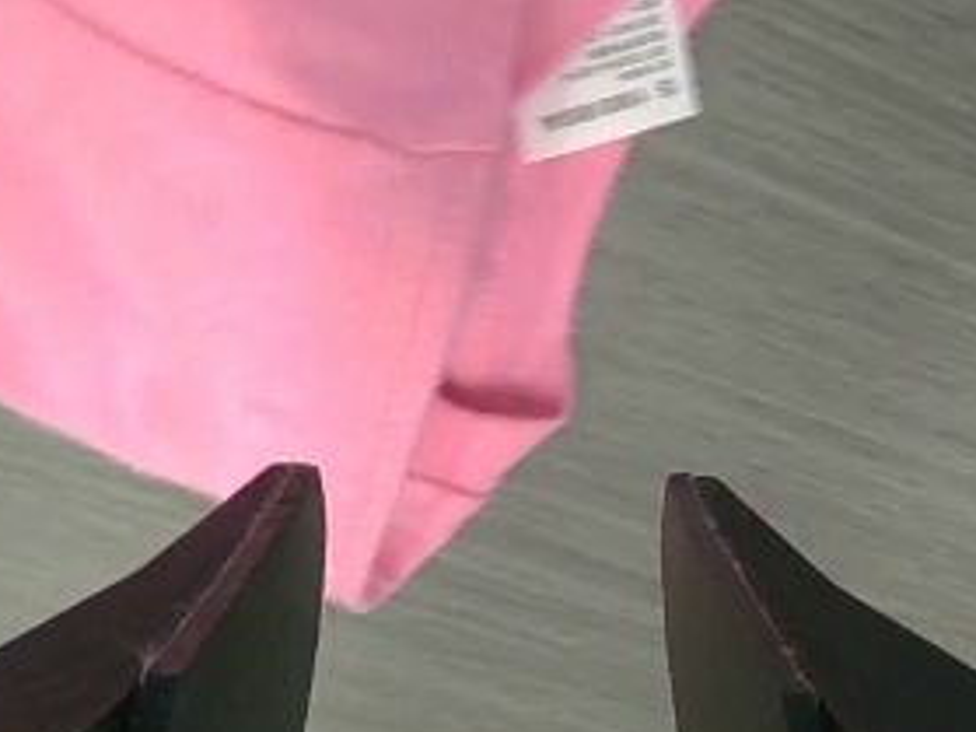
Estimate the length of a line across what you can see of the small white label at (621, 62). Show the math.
Physical span ~ 2.6 cm
Opposite edges: (538, 88), (685, 42)
Span in the image = sqrt((685 - 538)**2 + (88 - 42)**2) = 154 px
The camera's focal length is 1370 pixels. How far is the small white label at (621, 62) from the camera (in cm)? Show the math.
Distance = focal length * physical span / span in the image = 1370 * 2.6 / 154 = 23.1 cm
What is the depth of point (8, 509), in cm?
25.5
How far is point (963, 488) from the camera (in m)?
0.28
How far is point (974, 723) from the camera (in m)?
0.08
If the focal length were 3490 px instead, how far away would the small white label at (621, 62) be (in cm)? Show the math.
Distance = focal length * physical span / span in the image = 3490 * 2.6 / 154 = 58.9 cm
